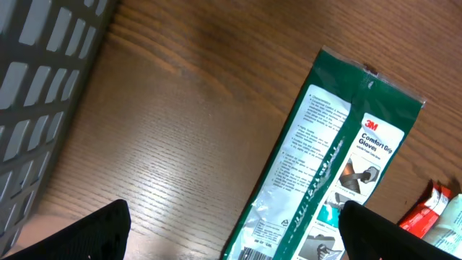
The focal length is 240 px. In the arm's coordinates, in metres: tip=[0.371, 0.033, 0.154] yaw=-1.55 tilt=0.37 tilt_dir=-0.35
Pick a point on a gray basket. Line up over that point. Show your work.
Gray basket: at (52, 29)
Spot straight below the gripper: (211, 145)
Offset right in the picture: about -0.097 m
Offset up in the picture: about 0.087 m
Picture right, in the arm's axes = (cos(yaw), sin(yaw)) = (cos(-1.55), sin(-1.55)) = (0.021, -1.000)
Picture up, in the arm's axes = (-sin(yaw), cos(yaw)) = (1.000, 0.021)
Move = offset right * picture right + offset up * picture up = -0.097 * (0.021, -1.000) + 0.087 * (1.000, 0.021) = (0.085, 0.099) m
Goal = tip + move = (0.371, 0.033) + (0.085, 0.099) = (0.456, 0.132) m
Distance to move = sqrt(0.085^2 + 0.099^2) = 0.130 m
Already lined up (within 0.02 m)? 0.130 >= 0.02, so no
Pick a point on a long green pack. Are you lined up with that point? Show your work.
Long green pack: at (351, 118)
Spot straight below the gripper: (211, 145)
Offset right in the picture: about 0.151 m
Offset up in the picture: about 0.031 m
Picture right, in the arm's axes = (cos(yaw), sin(yaw)) = (cos(-1.55), sin(-1.55)) = (0.021, -1.000)
Picture up, in the arm's axes = (-sin(yaw), cos(yaw)) = (1.000, 0.021)
Move = offset right * picture right + offset up * picture up = 0.151 * (0.021, -1.000) + 0.031 * (1.000, 0.021) = (0.034, -0.150) m
Goal = tip + move = (0.371, 0.033) + (0.034, -0.150) = (0.405, -0.117) m
Distance to move = sqrt(0.034^2 + (-0.150)^2) = 0.154 m
Lined up (within 0.02 m)? 0.154 >= 0.02, so no
